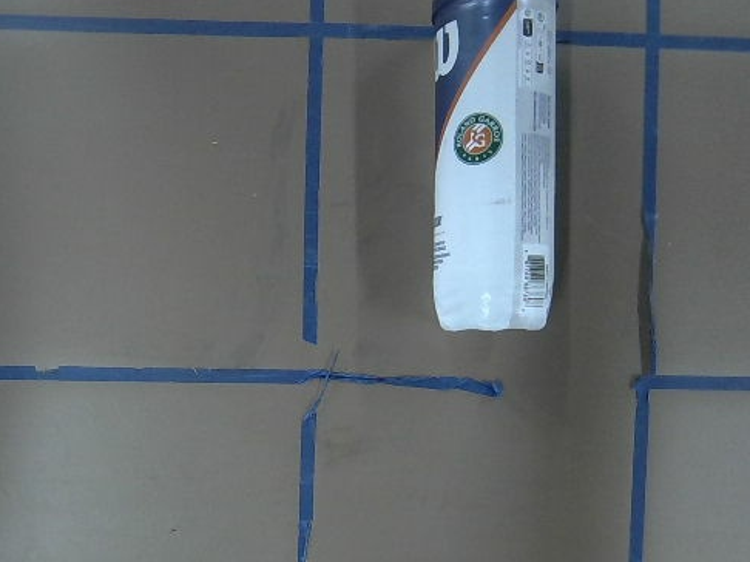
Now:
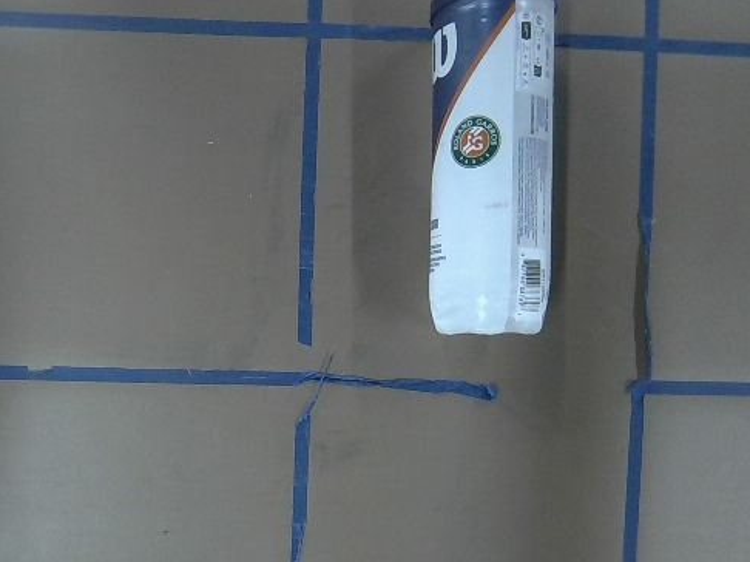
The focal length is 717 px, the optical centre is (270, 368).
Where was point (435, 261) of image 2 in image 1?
[439, 258]
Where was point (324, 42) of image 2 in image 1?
[326, 42]
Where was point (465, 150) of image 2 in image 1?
[468, 147]
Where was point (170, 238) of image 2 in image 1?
[175, 238]
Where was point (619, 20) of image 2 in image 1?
[620, 17]
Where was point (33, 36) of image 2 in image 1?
[37, 39]
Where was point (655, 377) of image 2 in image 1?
[659, 372]
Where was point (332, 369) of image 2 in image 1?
[337, 367]
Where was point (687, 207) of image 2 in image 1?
[690, 202]
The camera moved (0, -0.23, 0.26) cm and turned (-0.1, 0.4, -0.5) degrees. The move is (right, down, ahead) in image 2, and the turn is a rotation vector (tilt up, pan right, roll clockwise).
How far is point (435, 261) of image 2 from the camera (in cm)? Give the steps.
Same point in image 1: (439, 258)
Lens distortion: small
Without the rotation = (439, 258) rotated by (0.1, -0.4, 0.5) degrees = (435, 258)
Shift in y = 258 - 261 = -3 px, too small to triangulate
Depth ≈ 44.9 cm
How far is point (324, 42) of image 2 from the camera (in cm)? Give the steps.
Same point in image 1: (326, 42)
Lens distortion: small
Without the rotation = (326, 42) rotated by (0.1, -0.4, 0.5) degrees = (324, 41)
Shift in y = 41 - 42 = -1 px, too small to triangulate
Depth ≈ 48.9 cm
